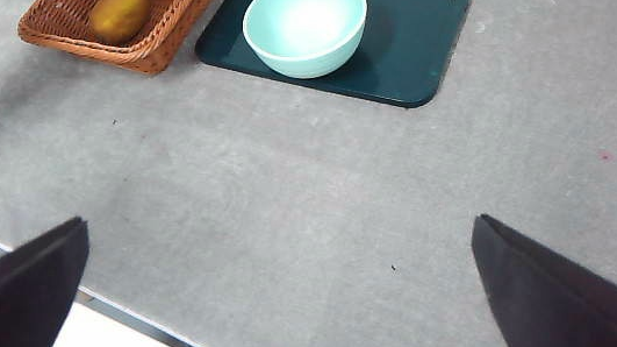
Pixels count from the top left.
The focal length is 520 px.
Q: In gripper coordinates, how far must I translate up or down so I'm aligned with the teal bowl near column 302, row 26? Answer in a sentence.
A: Go 4.9 centimeters down.
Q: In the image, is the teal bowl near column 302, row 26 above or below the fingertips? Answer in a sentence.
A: The teal bowl near column 302, row 26 appears above the fingertips in the image.
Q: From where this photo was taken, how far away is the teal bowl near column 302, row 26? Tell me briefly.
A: Roughly 55.4 centimeters from the viewpoint.
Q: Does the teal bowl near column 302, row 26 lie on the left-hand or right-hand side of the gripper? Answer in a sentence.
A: It's right for the teal bowl near column 302, row 26.
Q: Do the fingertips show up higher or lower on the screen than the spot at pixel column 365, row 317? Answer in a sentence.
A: The fingertips are higher in the image.
